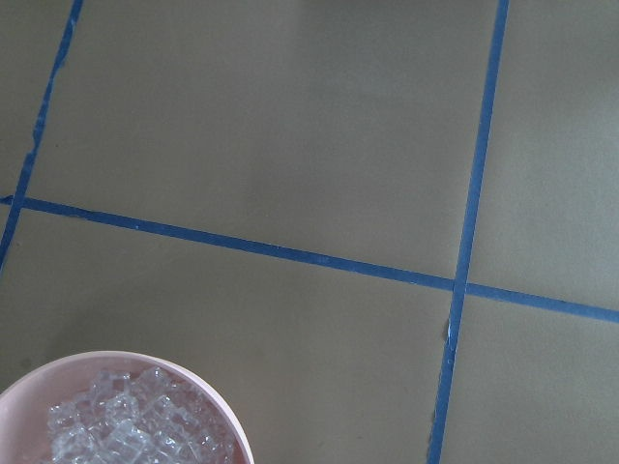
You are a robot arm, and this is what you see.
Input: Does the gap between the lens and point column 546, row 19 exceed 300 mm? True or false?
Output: True.
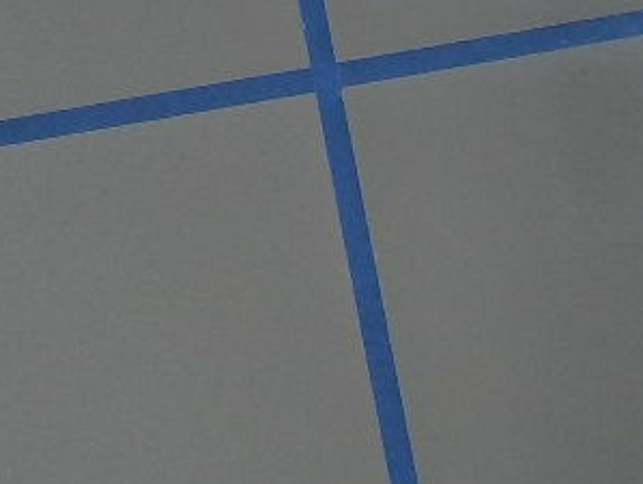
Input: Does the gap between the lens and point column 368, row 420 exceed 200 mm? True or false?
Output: True.
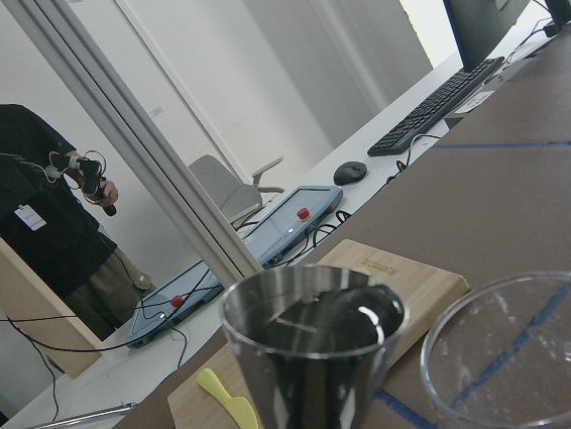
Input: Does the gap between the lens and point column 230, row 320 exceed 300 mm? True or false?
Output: False.
